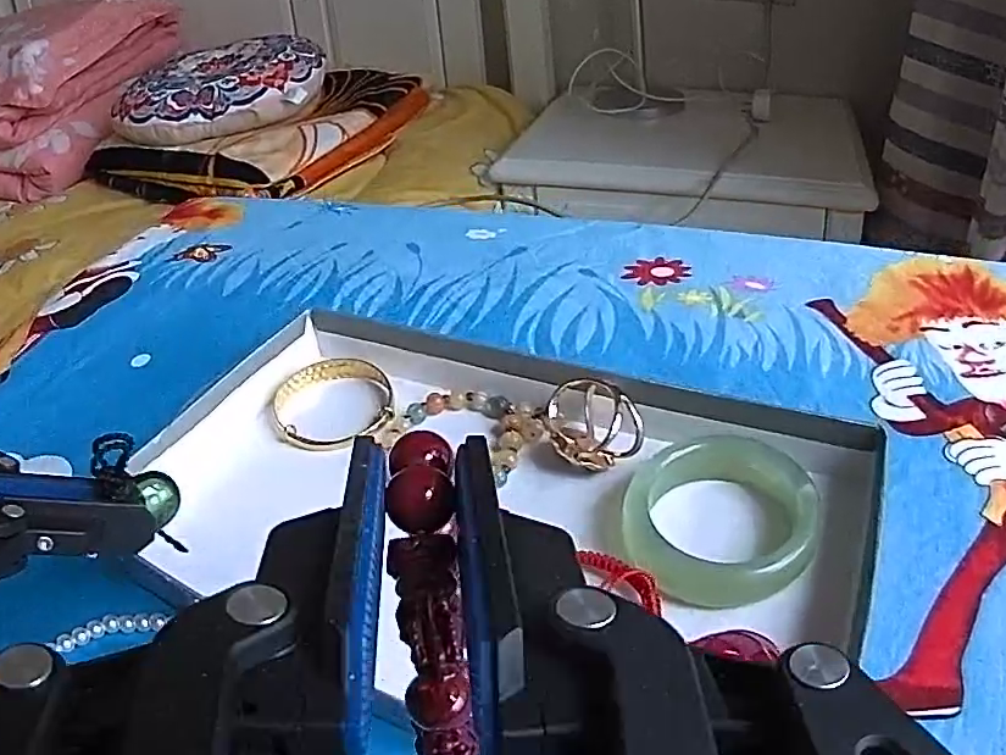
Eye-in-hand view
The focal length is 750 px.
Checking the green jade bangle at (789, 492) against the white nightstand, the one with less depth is the green jade bangle.
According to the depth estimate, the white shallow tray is 33 cm from the camera.
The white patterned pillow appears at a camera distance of 110 cm.
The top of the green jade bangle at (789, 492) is 2 cm above the tabletop.
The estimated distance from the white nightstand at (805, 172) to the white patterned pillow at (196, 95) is 88 cm.
